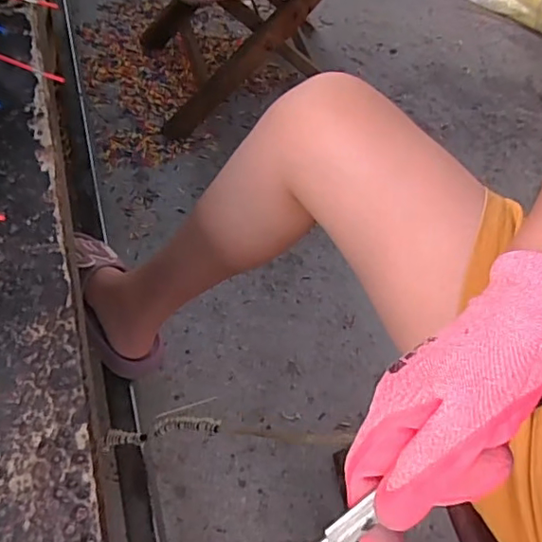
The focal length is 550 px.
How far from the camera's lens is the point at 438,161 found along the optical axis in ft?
1.503

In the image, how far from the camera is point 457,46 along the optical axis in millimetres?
1301

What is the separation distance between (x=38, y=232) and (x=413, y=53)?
45.09 inches

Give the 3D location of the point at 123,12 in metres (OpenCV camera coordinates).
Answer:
(-0.367, -0.648, 1.332)

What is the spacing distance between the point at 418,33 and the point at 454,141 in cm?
34.8

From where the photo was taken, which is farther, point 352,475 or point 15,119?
point 15,119

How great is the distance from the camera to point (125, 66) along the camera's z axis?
123.9 cm

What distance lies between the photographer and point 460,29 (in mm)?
1325

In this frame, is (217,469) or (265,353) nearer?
(217,469)

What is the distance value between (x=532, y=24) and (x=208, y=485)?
127.7 centimetres

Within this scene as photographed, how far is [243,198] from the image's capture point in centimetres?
53.8

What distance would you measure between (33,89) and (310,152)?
233mm

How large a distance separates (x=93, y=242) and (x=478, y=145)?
0.831 meters

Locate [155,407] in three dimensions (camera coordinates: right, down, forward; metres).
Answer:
(-0.175, 0.204, 0.872)

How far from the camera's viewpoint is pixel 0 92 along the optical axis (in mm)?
443

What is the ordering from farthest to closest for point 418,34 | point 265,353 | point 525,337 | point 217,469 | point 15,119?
1. point 418,34
2. point 265,353
3. point 217,469
4. point 15,119
5. point 525,337

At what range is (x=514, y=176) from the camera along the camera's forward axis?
44.43 inches

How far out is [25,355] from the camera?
331mm

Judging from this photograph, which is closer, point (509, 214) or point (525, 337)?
point (525, 337)

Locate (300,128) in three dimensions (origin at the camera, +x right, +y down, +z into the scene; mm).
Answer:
(26, -125, 468)

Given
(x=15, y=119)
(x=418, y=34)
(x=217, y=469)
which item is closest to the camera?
(x=15, y=119)

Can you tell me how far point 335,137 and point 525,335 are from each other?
254 millimetres

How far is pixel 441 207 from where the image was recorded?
445 millimetres
